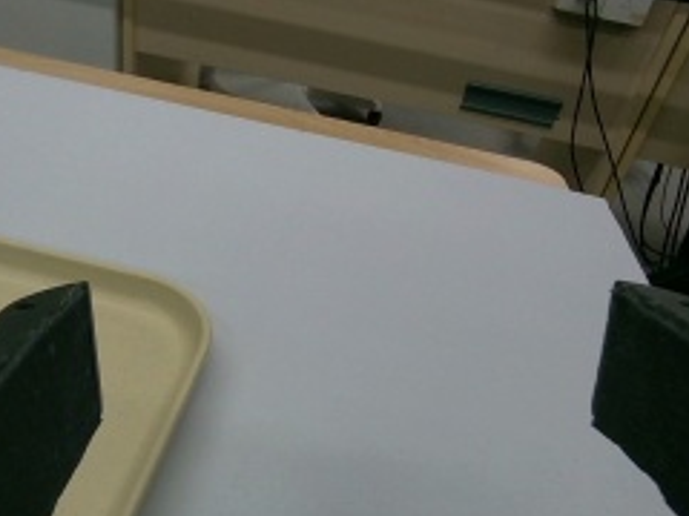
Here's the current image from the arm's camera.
Query: How far does the camera sit from point (213,173)? Reply in plain English.
Result: In camera coordinates, point (213,173) has a depth of 34.2 centimetres.
Query: Compare the depth of point (360,485) and point (288,253). Which is farther? Reply in plain English.
Result: Comparing how far point (360,485) and point (288,253) are from the camera, the farther is point (288,253).
Query: Which is closer to the camera if you compare point (371,250) and point (78,1)? Reply in plain English.
Result: Of point (371,250) and point (78,1), the lower depth value goes to point (371,250).
Query: i need the depth for point (676,388)
Reply in plain English.
Result: The distance between the lens and point (676,388) is 8.5 centimetres.
Query: What's the distance from my viewpoint to point (202,474)? Reply in plain English.
Result: Point (202,474) sits 17.7 centimetres from the camera.
